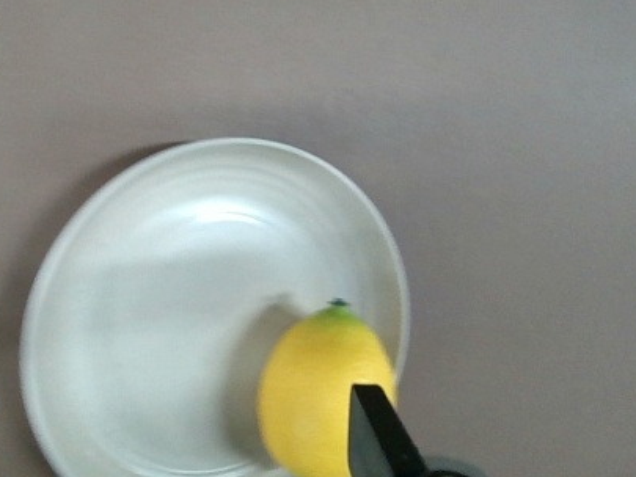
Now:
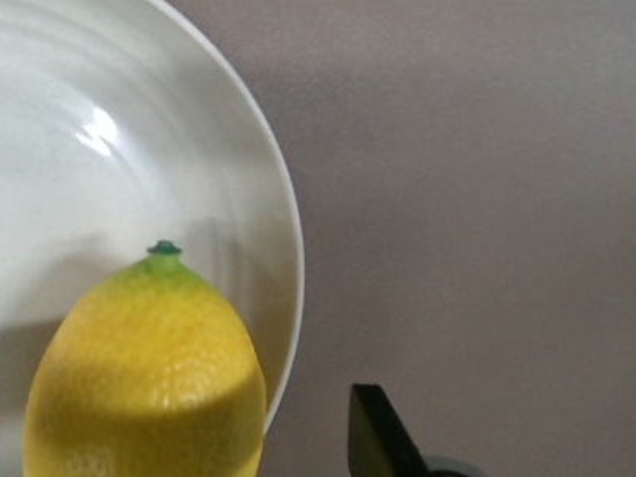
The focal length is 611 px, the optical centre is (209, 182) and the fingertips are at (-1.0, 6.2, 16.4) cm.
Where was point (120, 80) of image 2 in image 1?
[303, 206]
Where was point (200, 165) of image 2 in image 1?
[345, 253]
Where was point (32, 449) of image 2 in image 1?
[266, 415]
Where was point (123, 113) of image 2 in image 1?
[302, 224]
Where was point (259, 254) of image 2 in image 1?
[379, 302]
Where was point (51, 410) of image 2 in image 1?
[277, 393]
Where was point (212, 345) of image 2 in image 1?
[370, 355]
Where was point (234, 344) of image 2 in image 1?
[380, 353]
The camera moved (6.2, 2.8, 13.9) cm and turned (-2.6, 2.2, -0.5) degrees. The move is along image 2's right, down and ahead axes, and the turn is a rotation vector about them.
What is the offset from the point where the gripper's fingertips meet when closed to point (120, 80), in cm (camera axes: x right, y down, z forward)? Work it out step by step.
Match in image 1: (303, 206)
Lens distortion: small
Corrected for the turn = (303, 206) rotated by (2.6, -2.2, 0.5) degrees = (279, 179)
Parallax in x = 279 - 120 = 159 px
Pixels from centre = 279 - 209 = 70 px
Depth = (focal length * move right - pixels from centre * move ahead) / parallax = (611 * 6.2 - 70 * 13.9) / 159 = (3788.2 - 973) / 159 = 2815.2 / 159 = 17.7 cm
Right of the camera = (x - centre x) * depth / focal length = (120 - 209) * 17.7 / 611 = -2.6 cm
Down from the camera = (y - centre y) * depth / focal length = (80 - 182) * 17.7 / 611 = -3.0 cm
From the fingertips = (right, down, depth) - fingertips = (-2.6, -3.0, 17.7) - (-1.0, 6.2, 16.4) = (-1.6, -9.2, 1.3) cm
Would closing now pinch that exact spot? no
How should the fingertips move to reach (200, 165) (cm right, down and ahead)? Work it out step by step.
Match in image 1: (345, 253)
Lens distortion: small
Corrected for the turn = (345, 253) rotated by (2.6, -2.2, 0.5) degrees = (320, 226)
Parallax in x = 320 - 200 = 120 px
Pixels from centre = 320 - 209 = 111 px
Depth = (focal length * move right - pixels from centre * move ahead) / parallax = (611 * 6.2 - 111 * 13.9) / 120 = (3788.2 - 1542.9) / 120 = 2245.3 / 120 = 18.7 cm
Right of the camera = (x - centre x) * depth / focal length = (200 - 209) * 18.7 / 611 = -0.3 cm
Down from the camera = (y - centre y) * depth / focal length = (165 - 182) * 18.7 / 611 = -0.5 cm
From the fingertips = (right, down, depth) - fingertips = (-0.3, -0.5, 18.7) - (-1.0, 6.2, 16.4) = (0.7, -6.7, 2.3) cm
Would closing now pinch that exact spot? no
